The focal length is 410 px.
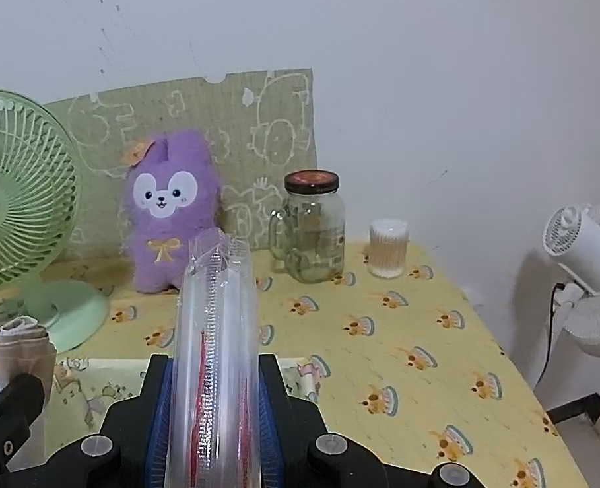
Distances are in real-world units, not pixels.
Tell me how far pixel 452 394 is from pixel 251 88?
0.47m

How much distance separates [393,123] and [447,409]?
0.42 meters

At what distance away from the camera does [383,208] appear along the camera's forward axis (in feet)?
2.16

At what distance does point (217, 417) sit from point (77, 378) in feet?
0.80

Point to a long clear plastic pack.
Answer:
(215, 407)

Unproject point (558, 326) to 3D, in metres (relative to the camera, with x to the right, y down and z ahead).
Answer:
(0.488, 0.139, 0.632)

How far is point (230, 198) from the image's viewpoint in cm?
61.4

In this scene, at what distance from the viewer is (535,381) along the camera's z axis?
692mm

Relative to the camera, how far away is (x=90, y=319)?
46.2 cm

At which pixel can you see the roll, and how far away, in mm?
(24,348), 125 mm

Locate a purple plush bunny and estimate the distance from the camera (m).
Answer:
(166, 216), 0.506 m

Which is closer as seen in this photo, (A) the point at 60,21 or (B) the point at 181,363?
(B) the point at 181,363

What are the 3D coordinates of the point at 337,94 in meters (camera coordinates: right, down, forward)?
(0.063, -0.219, 0.575)

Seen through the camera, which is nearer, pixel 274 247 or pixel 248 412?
pixel 248 412

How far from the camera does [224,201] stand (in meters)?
0.61

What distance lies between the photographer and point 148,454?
0.229 ft

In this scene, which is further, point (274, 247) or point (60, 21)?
point (274, 247)

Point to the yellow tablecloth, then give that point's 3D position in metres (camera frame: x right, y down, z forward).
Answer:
(413,361), at (0.124, 0.120, 0.408)

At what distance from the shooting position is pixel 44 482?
5.3cm

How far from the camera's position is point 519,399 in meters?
0.35

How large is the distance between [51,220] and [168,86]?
273mm
